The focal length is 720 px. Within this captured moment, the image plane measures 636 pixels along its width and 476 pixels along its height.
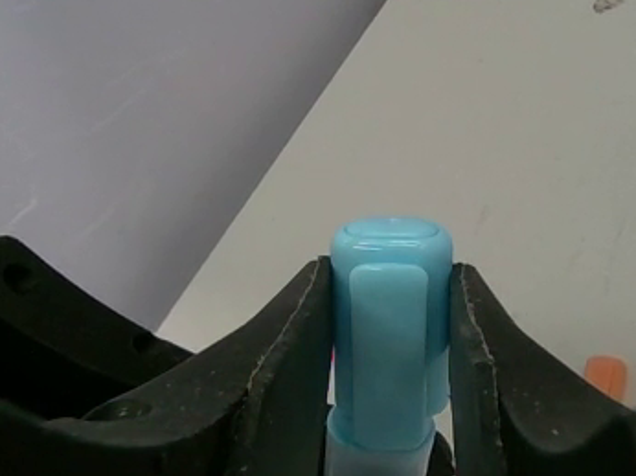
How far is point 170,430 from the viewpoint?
0.228 ft

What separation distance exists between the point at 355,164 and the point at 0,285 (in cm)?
50.6

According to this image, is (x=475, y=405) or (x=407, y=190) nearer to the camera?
(x=475, y=405)

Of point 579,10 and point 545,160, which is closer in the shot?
point 545,160

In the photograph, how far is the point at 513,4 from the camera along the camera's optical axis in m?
0.656

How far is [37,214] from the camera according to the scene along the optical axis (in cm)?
62.9

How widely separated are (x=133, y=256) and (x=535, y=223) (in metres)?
0.377

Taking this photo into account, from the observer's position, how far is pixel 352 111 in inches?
27.55

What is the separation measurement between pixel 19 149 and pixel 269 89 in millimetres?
251

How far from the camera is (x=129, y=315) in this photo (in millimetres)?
705

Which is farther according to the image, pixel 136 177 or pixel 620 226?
pixel 136 177

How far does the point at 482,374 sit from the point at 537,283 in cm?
40.9

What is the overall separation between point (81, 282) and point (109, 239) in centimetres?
4.3

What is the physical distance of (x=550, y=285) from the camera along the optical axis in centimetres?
47.0

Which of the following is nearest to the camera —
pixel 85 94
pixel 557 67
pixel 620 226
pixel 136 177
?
pixel 620 226

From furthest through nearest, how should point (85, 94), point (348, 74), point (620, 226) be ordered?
point (348, 74) → point (85, 94) → point (620, 226)

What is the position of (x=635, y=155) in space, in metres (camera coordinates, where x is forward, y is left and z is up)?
(0.487, -0.226, 0.059)

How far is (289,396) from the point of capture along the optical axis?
0.094 metres

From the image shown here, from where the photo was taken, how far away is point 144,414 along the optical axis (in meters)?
0.078

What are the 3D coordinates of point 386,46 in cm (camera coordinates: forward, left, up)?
(73.0, -7.1, 19.6)

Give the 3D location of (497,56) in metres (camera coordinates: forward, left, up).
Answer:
(0.628, -0.161, 0.164)

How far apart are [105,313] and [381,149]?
48.7 cm

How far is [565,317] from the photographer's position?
45.1cm
